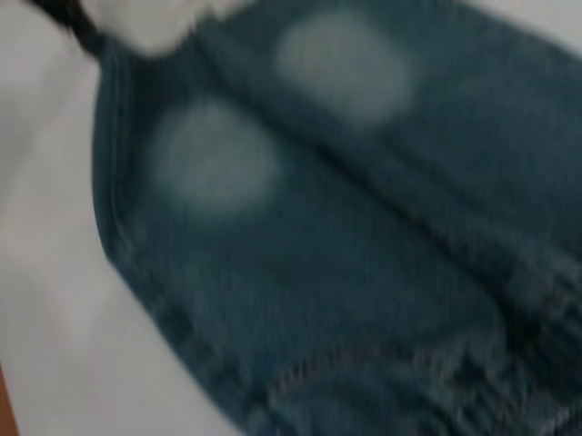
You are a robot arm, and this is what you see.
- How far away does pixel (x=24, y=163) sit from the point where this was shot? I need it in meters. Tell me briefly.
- Measured from the camera, pixel (x=24, y=163) is 0.513 meters away.
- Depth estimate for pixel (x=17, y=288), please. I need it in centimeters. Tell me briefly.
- Pixel (x=17, y=288) appears at a camera distance of 43.3 centimeters.
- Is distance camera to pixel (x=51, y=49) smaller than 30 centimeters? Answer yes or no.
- no
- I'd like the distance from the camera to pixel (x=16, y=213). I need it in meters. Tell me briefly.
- Pixel (x=16, y=213) appears at a camera distance of 0.477 meters.
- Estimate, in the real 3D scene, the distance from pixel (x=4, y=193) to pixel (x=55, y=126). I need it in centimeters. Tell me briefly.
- The distance from pixel (x=4, y=193) to pixel (x=55, y=126) is 8.1 centimeters.
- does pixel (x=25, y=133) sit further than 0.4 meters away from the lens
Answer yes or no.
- yes
